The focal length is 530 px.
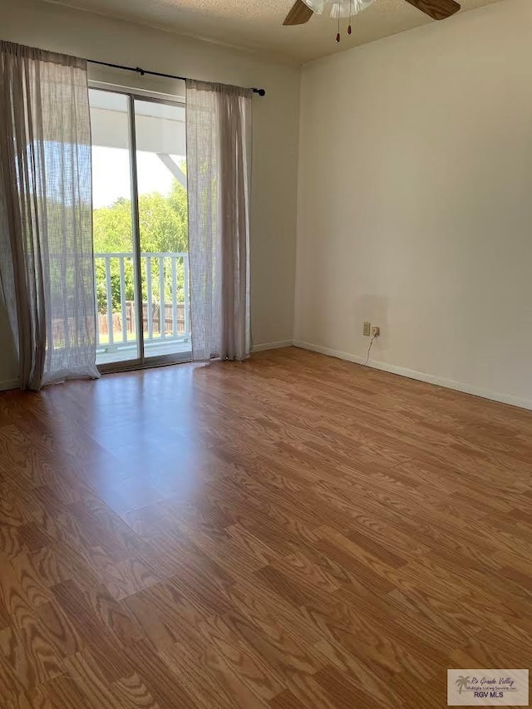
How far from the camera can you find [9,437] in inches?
115

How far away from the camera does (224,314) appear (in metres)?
4.53

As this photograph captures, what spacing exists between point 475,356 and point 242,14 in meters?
2.87

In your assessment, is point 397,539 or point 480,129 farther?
point 480,129

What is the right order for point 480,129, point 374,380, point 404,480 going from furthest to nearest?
point 374,380, point 480,129, point 404,480

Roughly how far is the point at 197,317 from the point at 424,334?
5.98 feet

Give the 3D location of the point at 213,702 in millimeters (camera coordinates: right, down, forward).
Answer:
(-131, 867, 1316)

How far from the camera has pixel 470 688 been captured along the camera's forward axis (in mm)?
1374

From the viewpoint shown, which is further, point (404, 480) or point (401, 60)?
point (401, 60)

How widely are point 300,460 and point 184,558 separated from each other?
0.96 meters

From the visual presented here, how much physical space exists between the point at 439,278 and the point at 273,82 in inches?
90.6

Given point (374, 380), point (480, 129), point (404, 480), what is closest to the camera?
point (404, 480)

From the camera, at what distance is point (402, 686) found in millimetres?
1374

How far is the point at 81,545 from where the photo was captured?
195 cm

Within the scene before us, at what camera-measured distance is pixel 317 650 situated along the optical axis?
149cm

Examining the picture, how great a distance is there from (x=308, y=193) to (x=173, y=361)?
2002mm

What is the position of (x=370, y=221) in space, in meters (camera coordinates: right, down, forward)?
(0.86, -1.10, 4.38)

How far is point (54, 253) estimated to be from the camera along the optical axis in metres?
3.68

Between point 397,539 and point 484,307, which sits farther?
point 484,307

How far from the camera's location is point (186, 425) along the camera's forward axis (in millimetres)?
3139

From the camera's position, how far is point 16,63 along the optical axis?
3334mm

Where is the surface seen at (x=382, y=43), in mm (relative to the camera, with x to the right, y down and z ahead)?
(897, -2388, 4062)

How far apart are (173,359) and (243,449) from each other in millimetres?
1935
